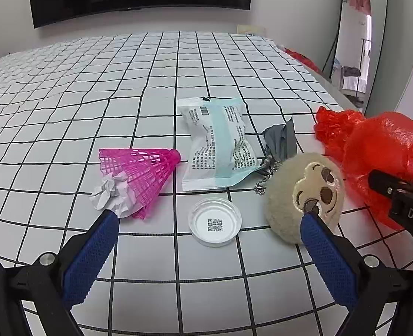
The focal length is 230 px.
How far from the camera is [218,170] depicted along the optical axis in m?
0.193

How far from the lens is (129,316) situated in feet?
0.402

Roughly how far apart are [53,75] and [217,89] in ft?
1.111

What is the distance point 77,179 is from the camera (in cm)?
19.7

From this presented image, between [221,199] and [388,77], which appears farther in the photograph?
[388,77]

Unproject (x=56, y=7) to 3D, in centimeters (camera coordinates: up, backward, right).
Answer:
(95.2, -89.5, -93.1)

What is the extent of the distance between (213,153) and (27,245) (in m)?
0.187

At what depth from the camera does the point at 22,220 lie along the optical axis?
0.516 feet

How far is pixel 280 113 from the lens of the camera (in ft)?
0.937

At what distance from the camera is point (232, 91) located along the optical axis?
0.320 meters

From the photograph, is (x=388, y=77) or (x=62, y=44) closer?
(x=62, y=44)

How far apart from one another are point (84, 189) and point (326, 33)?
1629 mm

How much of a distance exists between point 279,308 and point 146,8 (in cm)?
139.3

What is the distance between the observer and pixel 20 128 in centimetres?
24.4

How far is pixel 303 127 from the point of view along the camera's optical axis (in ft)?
0.881

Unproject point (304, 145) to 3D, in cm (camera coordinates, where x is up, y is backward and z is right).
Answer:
(2.5, -24.7, 11.4)

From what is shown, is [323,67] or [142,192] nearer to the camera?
[142,192]
